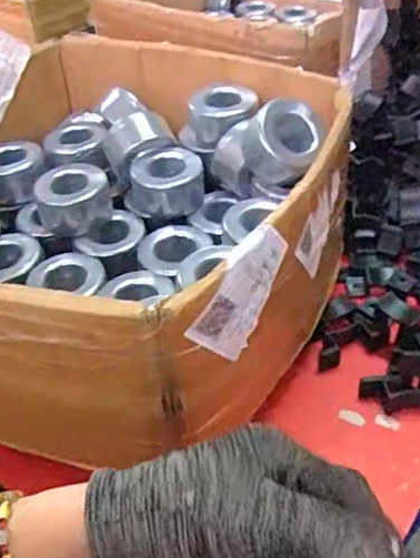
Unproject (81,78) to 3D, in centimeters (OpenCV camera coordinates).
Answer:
(-15.5, -24.2, 71.5)

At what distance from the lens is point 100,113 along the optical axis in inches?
24.03

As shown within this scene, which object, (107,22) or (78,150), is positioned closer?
(78,150)

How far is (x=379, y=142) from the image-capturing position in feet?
1.932

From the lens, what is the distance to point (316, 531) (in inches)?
9.56

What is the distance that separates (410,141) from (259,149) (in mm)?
170

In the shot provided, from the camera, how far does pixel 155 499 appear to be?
0.255 m

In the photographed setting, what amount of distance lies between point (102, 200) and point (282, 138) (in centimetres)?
17.3

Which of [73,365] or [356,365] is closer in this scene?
[73,365]

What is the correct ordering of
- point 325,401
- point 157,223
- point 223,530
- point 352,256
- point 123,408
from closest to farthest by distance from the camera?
point 223,530, point 123,408, point 325,401, point 157,223, point 352,256

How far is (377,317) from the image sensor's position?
51.3 centimetres

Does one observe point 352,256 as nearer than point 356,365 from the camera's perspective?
No

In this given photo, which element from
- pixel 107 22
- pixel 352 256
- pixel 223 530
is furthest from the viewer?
pixel 107 22

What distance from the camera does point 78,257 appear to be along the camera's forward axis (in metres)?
0.501

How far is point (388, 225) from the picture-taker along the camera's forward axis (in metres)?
0.563

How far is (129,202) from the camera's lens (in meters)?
0.558

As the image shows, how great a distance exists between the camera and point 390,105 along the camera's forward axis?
0.603m

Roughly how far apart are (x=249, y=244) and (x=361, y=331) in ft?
0.666

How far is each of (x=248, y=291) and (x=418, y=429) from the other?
19.0cm

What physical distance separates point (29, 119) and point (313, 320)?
400 mm

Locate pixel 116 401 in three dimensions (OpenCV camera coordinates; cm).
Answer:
(-5.6, 7.0, 36.6)

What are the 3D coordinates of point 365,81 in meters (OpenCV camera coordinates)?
(0.168, -0.219, 0.670)

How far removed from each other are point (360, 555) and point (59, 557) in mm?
125
